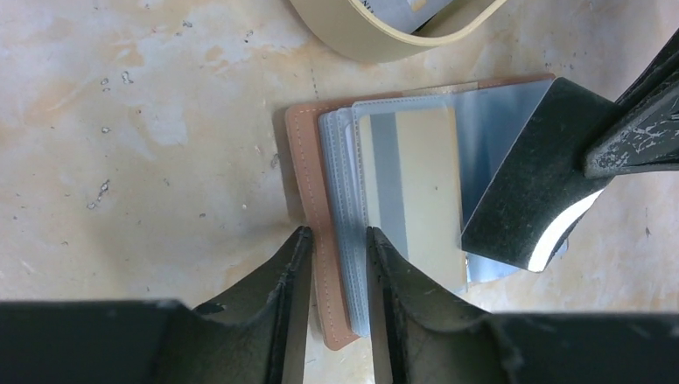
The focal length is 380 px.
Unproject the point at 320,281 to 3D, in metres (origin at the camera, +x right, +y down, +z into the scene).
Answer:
(-0.008, 0.037, 0.158)

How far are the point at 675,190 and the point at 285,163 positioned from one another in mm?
301

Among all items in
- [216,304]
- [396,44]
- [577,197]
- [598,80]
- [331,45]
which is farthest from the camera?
[598,80]

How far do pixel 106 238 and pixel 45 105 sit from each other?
0.047 metres

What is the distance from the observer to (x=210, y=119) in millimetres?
140

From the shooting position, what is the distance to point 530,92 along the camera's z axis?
0.640 feet

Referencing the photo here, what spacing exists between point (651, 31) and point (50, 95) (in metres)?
0.336

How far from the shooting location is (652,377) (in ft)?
0.098

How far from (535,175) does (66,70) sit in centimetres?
18.5

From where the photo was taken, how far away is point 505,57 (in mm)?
197

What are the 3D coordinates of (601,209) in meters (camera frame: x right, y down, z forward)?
(0.170, 0.011, 0.244)

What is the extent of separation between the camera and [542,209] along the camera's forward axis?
17.4 centimetres

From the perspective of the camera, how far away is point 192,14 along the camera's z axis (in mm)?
134

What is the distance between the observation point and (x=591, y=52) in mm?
225

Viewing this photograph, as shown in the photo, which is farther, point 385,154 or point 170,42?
point 385,154

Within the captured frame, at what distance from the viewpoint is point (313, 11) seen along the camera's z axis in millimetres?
133

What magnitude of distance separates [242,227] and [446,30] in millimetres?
107

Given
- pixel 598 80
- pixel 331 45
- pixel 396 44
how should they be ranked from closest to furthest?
pixel 396 44, pixel 331 45, pixel 598 80

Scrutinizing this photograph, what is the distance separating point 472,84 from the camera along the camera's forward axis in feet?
0.603

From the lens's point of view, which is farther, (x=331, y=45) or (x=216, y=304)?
(x=331, y=45)

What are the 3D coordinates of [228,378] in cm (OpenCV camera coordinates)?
(-1.5, 2.6, 5.2)

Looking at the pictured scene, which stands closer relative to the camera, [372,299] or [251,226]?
[372,299]

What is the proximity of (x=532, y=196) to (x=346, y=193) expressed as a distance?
8.9 cm
